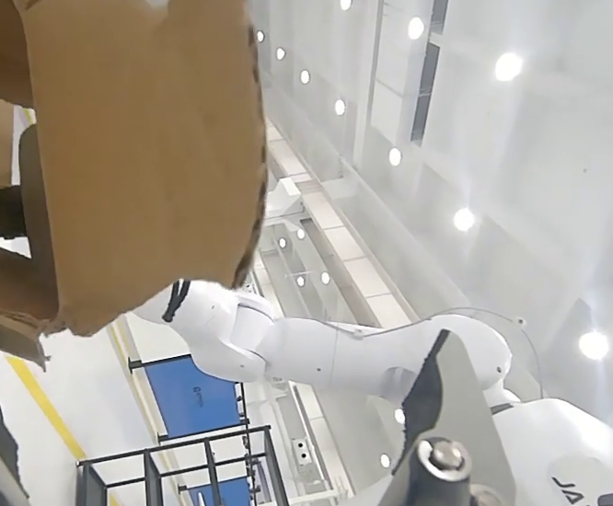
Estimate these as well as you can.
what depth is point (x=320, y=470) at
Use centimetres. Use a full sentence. In camera coordinates, point (x=320, y=470) has a depth of 516.1 centimetres.
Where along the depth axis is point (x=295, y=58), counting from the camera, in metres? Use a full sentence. Looking through the camera, point (x=295, y=58) is about 7.300 metres away.
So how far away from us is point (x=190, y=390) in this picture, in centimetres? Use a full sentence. Looking through the camera, point (x=190, y=390) is about 440.3 centimetres away.
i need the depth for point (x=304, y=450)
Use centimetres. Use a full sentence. The z-distance from the camera to point (x=304, y=450) is 531.8 centimetres.
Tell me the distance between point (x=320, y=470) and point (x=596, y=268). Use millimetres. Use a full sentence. Going straight from point (x=320, y=470) to point (x=596, y=268) covers 3448 millimetres.
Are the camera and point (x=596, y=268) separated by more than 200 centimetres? Yes.
